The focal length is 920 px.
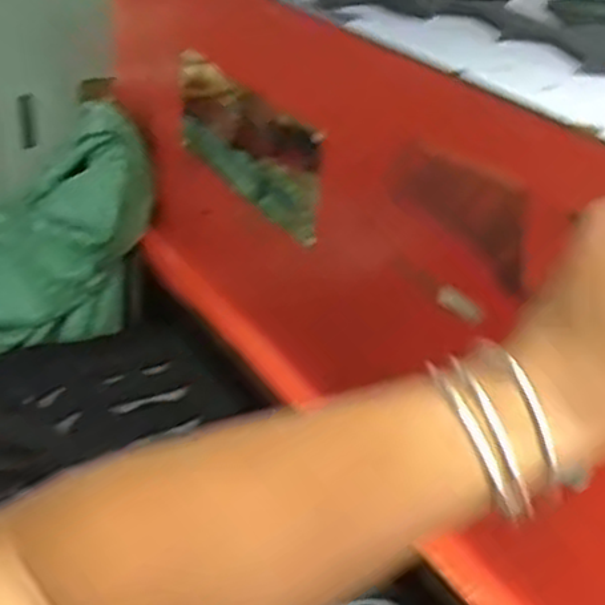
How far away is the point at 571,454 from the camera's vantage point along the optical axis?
0.327 meters

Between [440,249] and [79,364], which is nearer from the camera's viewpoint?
[79,364]

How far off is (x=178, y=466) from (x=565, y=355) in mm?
144

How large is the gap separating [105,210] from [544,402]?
29.80 inches

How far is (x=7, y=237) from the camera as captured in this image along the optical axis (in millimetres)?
975

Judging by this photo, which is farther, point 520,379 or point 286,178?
point 286,178

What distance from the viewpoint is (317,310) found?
3.792 feet

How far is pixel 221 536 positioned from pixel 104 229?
0.725 meters

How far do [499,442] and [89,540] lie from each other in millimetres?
149

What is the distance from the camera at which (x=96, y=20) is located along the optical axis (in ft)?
4.550

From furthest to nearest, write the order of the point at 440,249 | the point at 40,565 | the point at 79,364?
the point at 440,249 > the point at 79,364 > the point at 40,565

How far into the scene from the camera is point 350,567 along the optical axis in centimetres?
32.8

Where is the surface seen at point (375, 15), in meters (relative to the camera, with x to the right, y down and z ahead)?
(0.059, -0.231, 0.766)

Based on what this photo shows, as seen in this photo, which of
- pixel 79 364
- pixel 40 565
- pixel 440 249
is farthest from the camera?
pixel 440 249

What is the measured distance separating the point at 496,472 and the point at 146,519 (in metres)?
0.126

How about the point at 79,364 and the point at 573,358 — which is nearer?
the point at 573,358

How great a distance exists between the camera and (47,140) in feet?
4.884

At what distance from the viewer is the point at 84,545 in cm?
31.4

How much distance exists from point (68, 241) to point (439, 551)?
53.5 centimetres

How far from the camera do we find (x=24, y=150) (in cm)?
147.4

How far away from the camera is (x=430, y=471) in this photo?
324mm

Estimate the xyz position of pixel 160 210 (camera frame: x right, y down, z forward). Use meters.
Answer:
(-0.158, -0.101, 1.031)

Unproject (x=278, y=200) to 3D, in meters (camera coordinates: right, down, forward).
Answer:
(-0.028, -0.116, 1.068)
